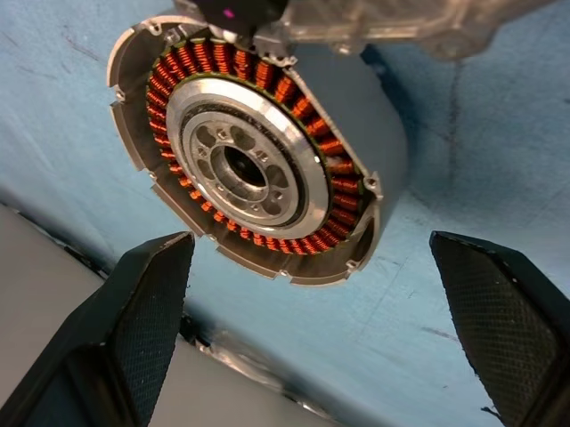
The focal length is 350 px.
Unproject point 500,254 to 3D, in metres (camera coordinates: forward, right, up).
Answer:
(0.075, 0.047, -0.008)

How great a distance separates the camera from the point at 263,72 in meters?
0.079

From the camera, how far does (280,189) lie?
0.100 m

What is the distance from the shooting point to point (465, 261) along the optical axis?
85 mm

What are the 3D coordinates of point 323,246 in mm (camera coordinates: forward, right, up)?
(113, 12, -9)

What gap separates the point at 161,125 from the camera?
0.113 m

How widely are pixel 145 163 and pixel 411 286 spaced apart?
0.402 ft

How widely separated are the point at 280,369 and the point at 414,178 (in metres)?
0.372

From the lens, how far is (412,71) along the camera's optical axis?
8.9 cm

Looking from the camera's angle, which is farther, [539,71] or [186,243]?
[186,243]

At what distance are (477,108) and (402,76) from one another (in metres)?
0.021

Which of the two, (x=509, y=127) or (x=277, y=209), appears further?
(x=277, y=209)

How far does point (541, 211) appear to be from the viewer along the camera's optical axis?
9.8 cm

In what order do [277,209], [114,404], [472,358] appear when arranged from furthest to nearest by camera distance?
[277,209] > [472,358] > [114,404]

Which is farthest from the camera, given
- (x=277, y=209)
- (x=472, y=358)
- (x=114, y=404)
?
(x=277, y=209)

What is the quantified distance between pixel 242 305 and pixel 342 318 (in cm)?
12.0

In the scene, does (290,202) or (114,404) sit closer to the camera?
(114,404)

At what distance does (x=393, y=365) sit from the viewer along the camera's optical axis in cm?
23.4

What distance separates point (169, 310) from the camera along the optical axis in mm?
85

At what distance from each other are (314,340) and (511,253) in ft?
0.731

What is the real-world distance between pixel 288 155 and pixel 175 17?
44 millimetres

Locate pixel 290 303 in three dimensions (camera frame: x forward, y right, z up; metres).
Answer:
(0.250, 0.003, -0.061)

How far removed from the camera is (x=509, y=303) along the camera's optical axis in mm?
68
